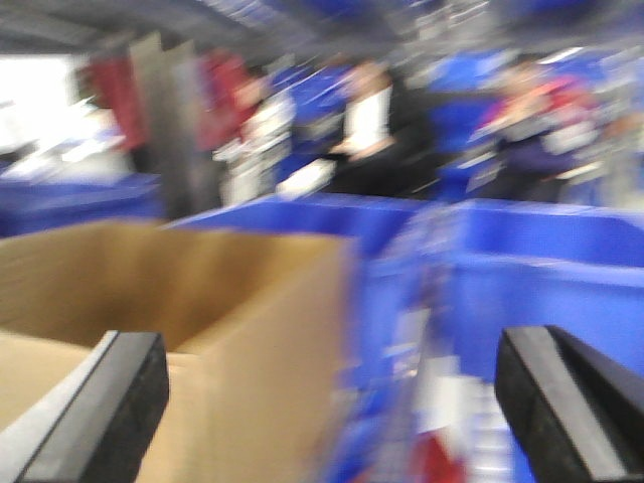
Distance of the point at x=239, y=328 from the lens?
30.8 centimetres.
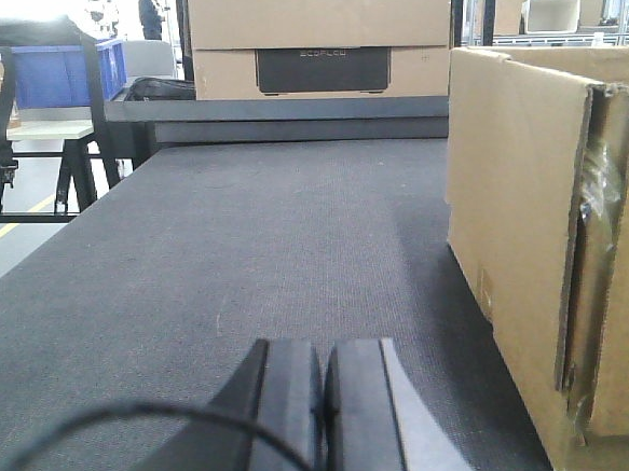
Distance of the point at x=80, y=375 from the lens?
37.7 centimetres.
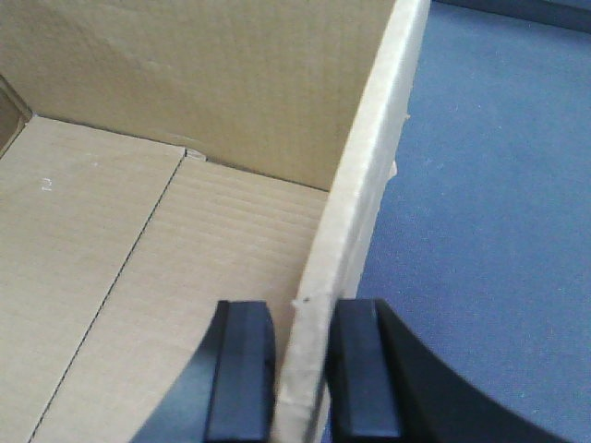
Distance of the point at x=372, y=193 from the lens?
12.9 centimetres.
